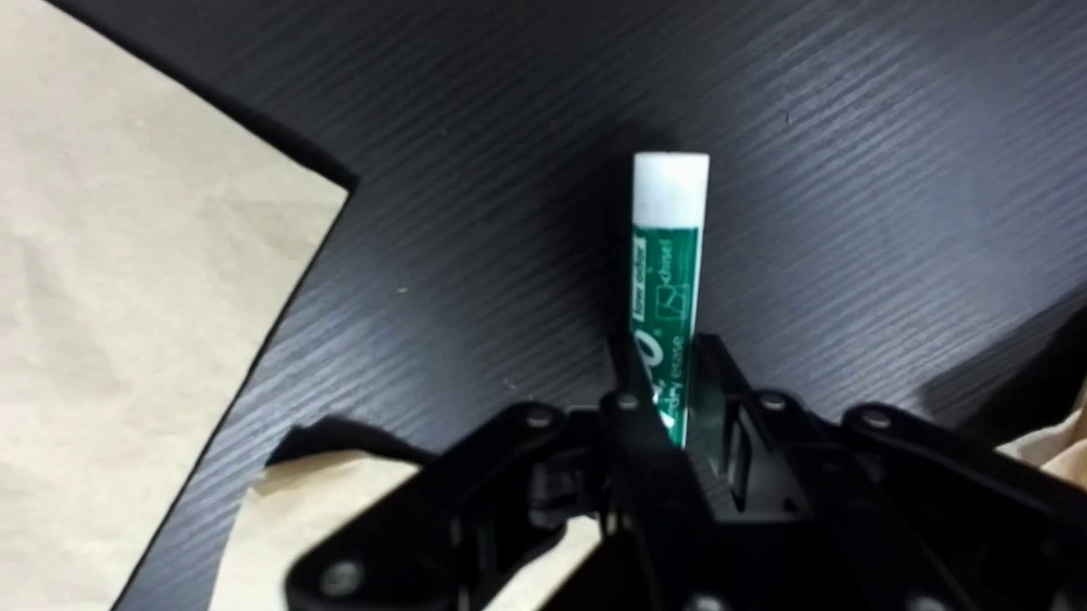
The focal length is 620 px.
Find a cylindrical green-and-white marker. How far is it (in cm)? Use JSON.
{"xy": [669, 172], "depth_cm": 14.9}
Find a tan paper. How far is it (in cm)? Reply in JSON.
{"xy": [164, 217], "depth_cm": 16.2}
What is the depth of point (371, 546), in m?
0.09
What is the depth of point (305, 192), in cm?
16.2
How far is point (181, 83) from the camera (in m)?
0.16
